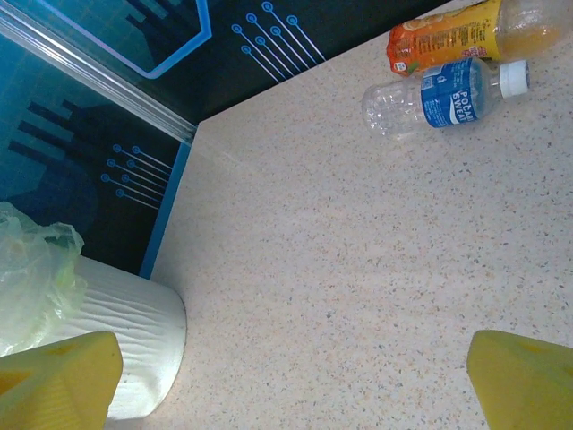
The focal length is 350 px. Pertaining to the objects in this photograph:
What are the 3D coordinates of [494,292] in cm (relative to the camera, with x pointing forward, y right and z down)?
(30.0, 17.9, 6.4)

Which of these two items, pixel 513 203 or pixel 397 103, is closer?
pixel 513 203

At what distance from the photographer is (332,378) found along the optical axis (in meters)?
0.369

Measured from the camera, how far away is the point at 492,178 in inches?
13.29

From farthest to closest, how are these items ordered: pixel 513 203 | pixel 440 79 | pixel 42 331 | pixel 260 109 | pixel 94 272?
1. pixel 260 109
2. pixel 94 272
3. pixel 42 331
4. pixel 440 79
5. pixel 513 203

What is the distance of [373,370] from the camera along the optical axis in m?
0.344

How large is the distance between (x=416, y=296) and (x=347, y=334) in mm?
85

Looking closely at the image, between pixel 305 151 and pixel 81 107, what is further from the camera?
pixel 81 107

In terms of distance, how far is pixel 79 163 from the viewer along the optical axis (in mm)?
714

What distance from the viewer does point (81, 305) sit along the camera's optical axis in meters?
0.417

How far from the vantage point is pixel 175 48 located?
2.150 ft

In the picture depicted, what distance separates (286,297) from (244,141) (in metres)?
0.341

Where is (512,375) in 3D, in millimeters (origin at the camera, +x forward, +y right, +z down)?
(76, 49, 34)

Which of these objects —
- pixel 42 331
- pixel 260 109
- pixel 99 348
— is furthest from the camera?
pixel 260 109

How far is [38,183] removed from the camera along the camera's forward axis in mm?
658

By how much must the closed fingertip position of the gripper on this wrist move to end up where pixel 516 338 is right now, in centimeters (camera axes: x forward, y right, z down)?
(-1.0, 5.3, -0.6)

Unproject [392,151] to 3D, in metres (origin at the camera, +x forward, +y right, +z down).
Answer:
(0.430, 0.129, -0.082)

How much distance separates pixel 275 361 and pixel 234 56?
52.9 centimetres

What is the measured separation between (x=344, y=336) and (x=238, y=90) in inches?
21.77

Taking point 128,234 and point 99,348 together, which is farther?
point 128,234

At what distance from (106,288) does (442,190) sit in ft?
1.485

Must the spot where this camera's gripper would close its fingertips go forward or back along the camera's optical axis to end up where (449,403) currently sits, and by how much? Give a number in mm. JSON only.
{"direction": "forward", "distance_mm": 198}

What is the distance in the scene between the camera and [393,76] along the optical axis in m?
0.477

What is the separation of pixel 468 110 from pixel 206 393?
47.5 centimetres

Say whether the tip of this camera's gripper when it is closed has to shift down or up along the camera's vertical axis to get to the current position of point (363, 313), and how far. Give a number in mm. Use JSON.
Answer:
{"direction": "down", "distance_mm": 66}

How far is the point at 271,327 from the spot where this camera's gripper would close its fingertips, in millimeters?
374

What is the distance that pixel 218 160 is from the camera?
2.332ft
